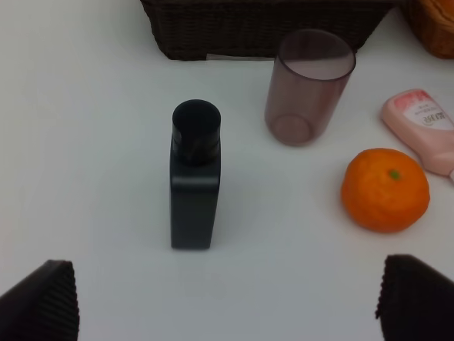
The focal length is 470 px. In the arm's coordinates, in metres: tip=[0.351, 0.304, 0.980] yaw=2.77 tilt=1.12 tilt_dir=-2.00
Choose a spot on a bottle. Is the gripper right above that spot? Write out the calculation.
Bottle: pixel (194, 175)
Spot straight below the gripper: below the image
Offset right in the image ≈ -0.002 m
Offset up in the image ≈ 0.128 m
Image right, in the arm's axes = (cos(yaw), sin(yaw)) = (cos(2.77), sin(2.77)) = (-0.932, 0.363)
Image up, in the arm's axes = (-sin(yaw), cos(yaw)) = (-0.363, -0.932)
Move = offset right × image right + offset up × image up = -0.002 × (-0.932, 0.363) + 0.128 × (-0.363, -0.932) = (-0.045, -0.120) m
New position = tip + move = (0.351, 0.304) + (-0.045, -0.120) = (0.306, 0.184) m
Distance to move = √((-0.045)² + (-0.120)²) = 0.128 m
Lined up (within 0.02 m)? 0.128 ≥ 0.02, so no
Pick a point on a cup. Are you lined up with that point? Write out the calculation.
Cup: pixel (307, 87)
Spot straight below the gripper: below the image
Offset right in the image ≈ 0.091 m
Offset up in the image ≈ 0.239 m
Image right, in the arm's axes = (cos(yaw), sin(yaw)) = (cos(2.77), sin(2.77)) = (-0.932, 0.363)
Image up, in the arm's axes = (-sin(yaw), cos(yaw)) = (-0.363, -0.932)
Move = offset right × image right + offset up × image up = 0.091 × (-0.932, 0.363) + 0.239 × (-0.363, -0.932) = (-0.172, -0.190) m
New position = tip + move = (0.351, 0.304) + (-0.172, -0.190) = (0.179, 0.114) m
Distance to move = √((-0.172)² + (-0.190)²) = 0.256 m
Lined up (within 0.02 m)? 0.256 ≥ 0.02, so no
